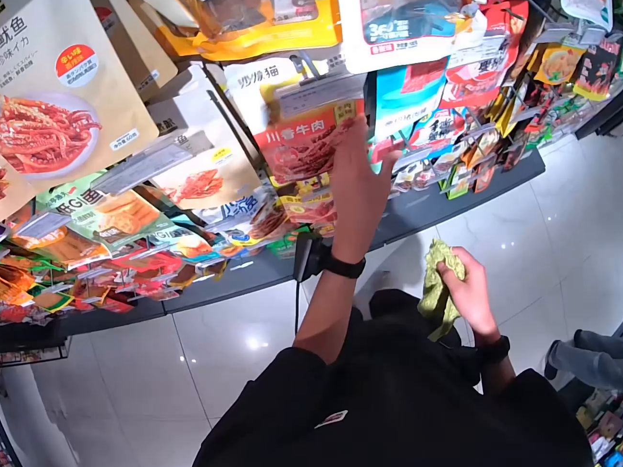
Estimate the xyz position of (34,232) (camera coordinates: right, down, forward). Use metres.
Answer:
(-0.340, 0.006, 0.246)

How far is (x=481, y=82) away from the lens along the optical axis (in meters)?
0.449

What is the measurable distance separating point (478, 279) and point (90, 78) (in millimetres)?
542

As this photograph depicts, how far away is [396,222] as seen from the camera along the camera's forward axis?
4.781 feet

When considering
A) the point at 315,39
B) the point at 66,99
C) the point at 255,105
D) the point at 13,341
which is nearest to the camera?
the point at 66,99

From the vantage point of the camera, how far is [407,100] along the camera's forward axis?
423 mm

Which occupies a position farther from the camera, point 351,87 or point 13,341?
point 13,341

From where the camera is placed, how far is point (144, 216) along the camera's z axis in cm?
44.1

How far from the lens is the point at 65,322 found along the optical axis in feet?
4.765

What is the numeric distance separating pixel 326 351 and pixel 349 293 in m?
0.097

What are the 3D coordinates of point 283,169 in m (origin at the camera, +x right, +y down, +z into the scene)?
(-0.043, -0.100, 0.456)

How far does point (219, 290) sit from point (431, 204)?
1.183 meters

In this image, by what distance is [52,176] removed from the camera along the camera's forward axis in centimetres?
20.0

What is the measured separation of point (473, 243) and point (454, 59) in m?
1.782

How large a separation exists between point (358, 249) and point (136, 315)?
1.585 metres

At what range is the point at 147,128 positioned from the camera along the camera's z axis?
219mm

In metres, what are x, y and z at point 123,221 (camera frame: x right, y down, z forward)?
(-0.316, -0.016, 0.427)

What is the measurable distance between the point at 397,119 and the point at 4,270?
3.230 ft

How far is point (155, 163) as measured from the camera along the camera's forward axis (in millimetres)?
244

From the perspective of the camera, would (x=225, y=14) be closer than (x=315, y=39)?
Yes

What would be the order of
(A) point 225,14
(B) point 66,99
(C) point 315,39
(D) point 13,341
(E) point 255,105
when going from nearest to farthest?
(B) point 66,99 → (A) point 225,14 → (C) point 315,39 → (E) point 255,105 → (D) point 13,341

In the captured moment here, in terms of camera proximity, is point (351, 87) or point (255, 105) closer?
point (351, 87)

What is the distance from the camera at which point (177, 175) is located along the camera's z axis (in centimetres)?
40.1
